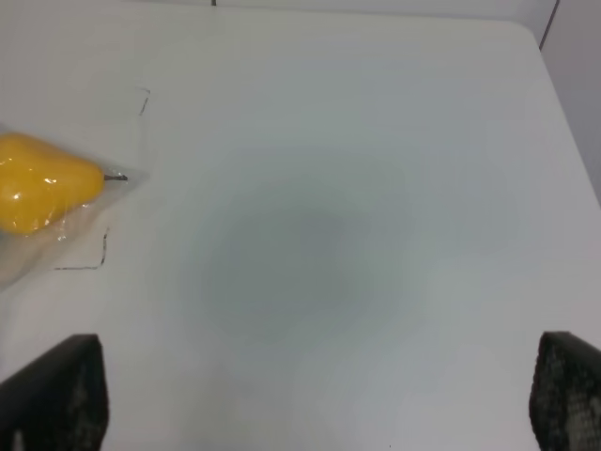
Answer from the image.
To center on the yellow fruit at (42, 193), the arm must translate left.
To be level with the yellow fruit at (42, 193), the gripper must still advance 28.6 cm.
